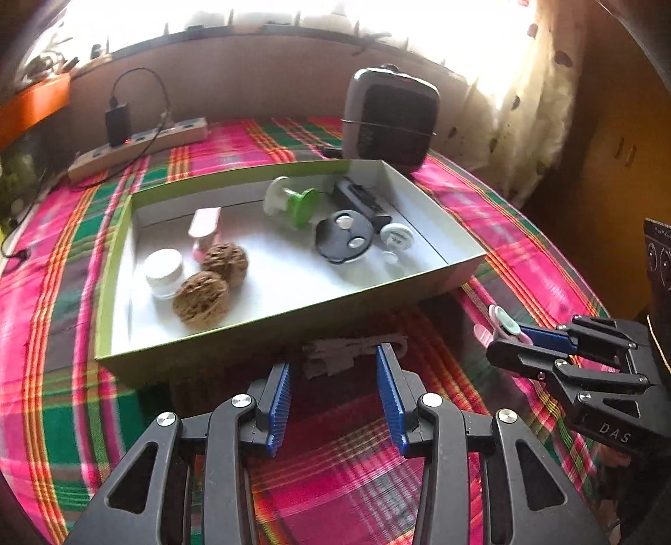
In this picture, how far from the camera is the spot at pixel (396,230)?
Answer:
182 mm
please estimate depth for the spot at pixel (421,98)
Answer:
234 mm
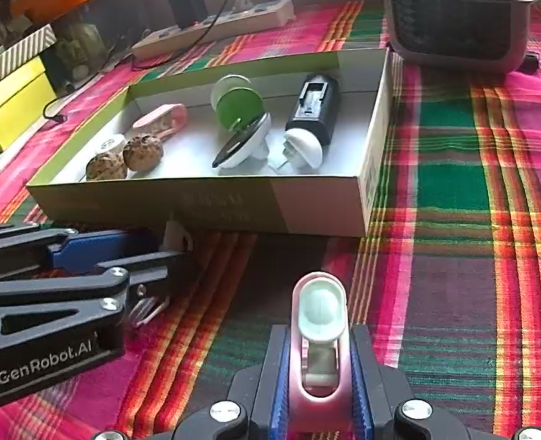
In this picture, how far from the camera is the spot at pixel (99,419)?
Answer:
138 mm
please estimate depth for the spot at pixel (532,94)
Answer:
221 mm
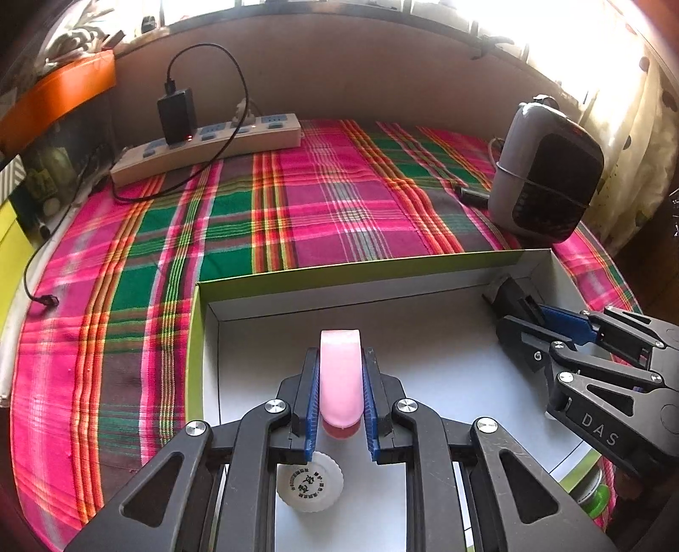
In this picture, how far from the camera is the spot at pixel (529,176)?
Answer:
160 mm
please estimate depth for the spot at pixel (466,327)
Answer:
147 mm
